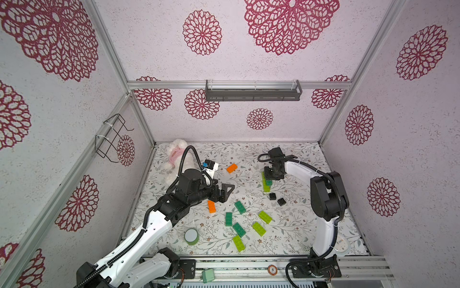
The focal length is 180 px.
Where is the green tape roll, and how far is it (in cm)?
(191, 235), 78.9 cm
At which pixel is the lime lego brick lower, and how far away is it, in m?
(260, 229), 0.848 m
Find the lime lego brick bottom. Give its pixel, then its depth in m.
(238, 243), 0.808 m
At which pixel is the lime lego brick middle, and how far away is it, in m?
(263, 216), 0.890 m
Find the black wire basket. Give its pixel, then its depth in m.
(102, 144), 0.737 m
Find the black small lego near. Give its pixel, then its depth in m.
(281, 202), 0.935 m
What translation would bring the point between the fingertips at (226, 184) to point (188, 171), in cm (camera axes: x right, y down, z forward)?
-11.7, -6.4, -16.4
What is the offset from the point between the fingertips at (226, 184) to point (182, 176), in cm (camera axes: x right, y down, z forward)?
-12.7, -5.2, -19.3
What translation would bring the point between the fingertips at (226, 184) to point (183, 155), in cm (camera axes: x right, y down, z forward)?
-12.7, -11.5, -18.8
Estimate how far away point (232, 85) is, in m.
0.953
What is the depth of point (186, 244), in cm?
81.5
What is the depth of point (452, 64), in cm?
54.5
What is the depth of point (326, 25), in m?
0.761
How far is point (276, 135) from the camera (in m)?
1.252
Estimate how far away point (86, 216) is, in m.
0.703
